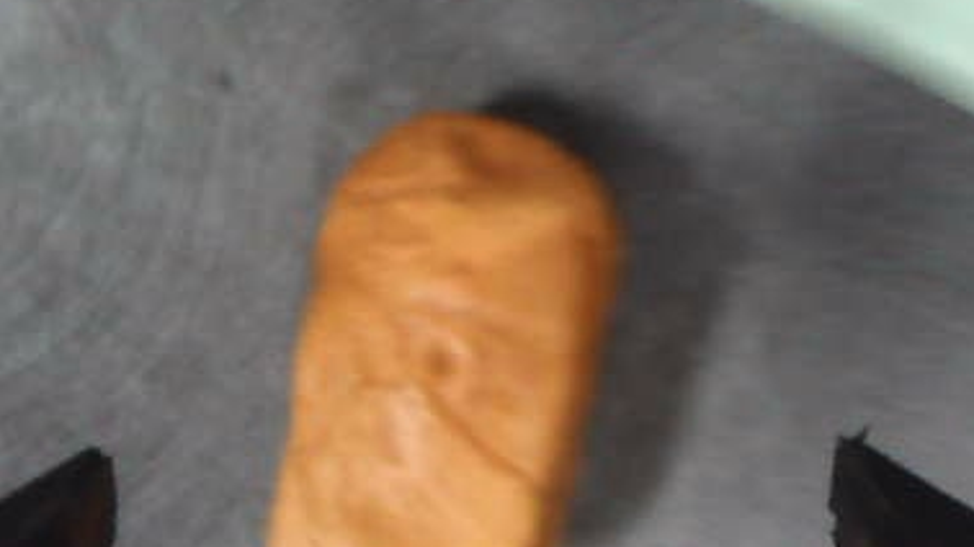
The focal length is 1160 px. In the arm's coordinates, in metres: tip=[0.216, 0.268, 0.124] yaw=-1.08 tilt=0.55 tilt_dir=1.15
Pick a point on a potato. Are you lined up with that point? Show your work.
Potato: at (447, 388)
Spot straight below the gripper: (663, 394)
Offset right in the picture ≈ -0.024 m
Offset up in the picture ≈ 0.004 m
Picture right, in the arm's axes = (cos(yaw), sin(yaw)) = (cos(-1.08), sin(-1.08)) = (0.471, -0.882)
Picture up, in the arm's axes = (-sin(yaw), cos(yaw)) = (0.882, 0.471)
Move = offset right × picture right + offset up × picture up = -0.024 × (0.471, -0.882) + 0.004 × (0.882, 0.471) = (-0.008, 0.023) m
Goal = tip + move = (0.216, 0.268) + (-0.008, 0.023) = (0.208, 0.291) m
Length of the move = √((-0.008)² + 0.023²) = 0.024 m
Lined up (within 0.02 m)? 0.024 ≥ 0.02, so no
